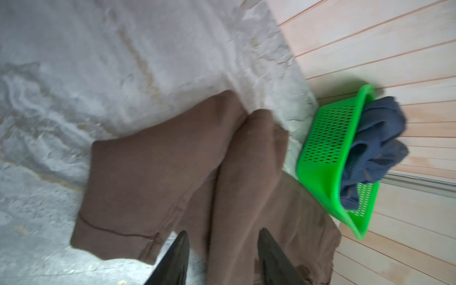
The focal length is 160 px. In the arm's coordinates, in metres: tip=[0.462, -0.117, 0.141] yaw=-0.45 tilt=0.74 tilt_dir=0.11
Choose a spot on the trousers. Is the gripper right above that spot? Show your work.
Trousers: at (158, 167)
Spot straight below the gripper: (164, 190)
Offset right in the picture ≈ -0.008 m
Offset up in the picture ≈ 0.025 m
Picture right, in the arm's axes = (cos(yaw), sin(yaw)) = (cos(-0.45), sin(-0.45)) = (0.900, -0.435)
Picture up, in the arm's axes = (-sin(yaw), cos(yaw)) = (0.435, 0.900)
Move = offset right × picture right + offset up × picture up = -0.008 × (0.900, -0.435) + 0.025 × (0.435, 0.900) = (0.004, 0.026) m
Goal = tip + move = (0.462, -0.117) + (0.004, 0.026) = (0.466, -0.091) m
Distance to move = √(0.004² + 0.026²) = 0.026 m
Lined up (within 0.02 m)? 0.026 ≥ 0.02, so no
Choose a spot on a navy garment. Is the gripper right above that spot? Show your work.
Navy garment: at (377, 143)
Spot straight below the gripper: (164, 190)
Offset right in the picture ≈ 0.348 m
Offset up in the picture ≈ 0.037 m
Picture right, in the arm's axes = (cos(yaw), sin(yaw)) = (cos(-0.45), sin(-0.45)) = (0.900, -0.435)
Picture up, in the arm's axes = (-sin(yaw), cos(yaw)) = (0.435, 0.900)
Move = offset right × picture right + offset up × picture up = 0.348 × (0.900, -0.435) + 0.037 × (0.435, 0.900) = (0.329, -0.118) m
Goal = tip + move = (0.462, -0.117) + (0.329, -0.118) = (0.791, -0.235) m
Distance to move = √(0.329² + (-0.118)²) = 0.350 m
Lined up (within 0.02 m)? 0.350 ≥ 0.02, so no
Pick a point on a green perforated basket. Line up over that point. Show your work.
Green perforated basket: at (325, 138)
Spot straight below the gripper: (164, 190)
Offset right in the picture ≈ 0.328 m
Offset up in the picture ≈ 0.044 m
Picture right, in the arm's axes = (cos(yaw), sin(yaw)) = (cos(-0.45), sin(-0.45)) = (0.900, -0.435)
Picture up, in the arm's axes = (-sin(yaw), cos(yaw)) = (0.435, 0.900)
Move = offset right × picture right + offset up × picture up = 0.328 × (0.900, -0.435) + 0.044 × (0.435, 0.900) = (0.314, -0.103) m
Goal = tip + move = (0.462, -0.117) + (0.314, -0.103) = (0.776, -0.220) m
Distance to move = √(0.314² + (-0.103)²) = 0.330 m
Already lined up (within 0.02 m)? 0.330 ≥ 0.02, so no
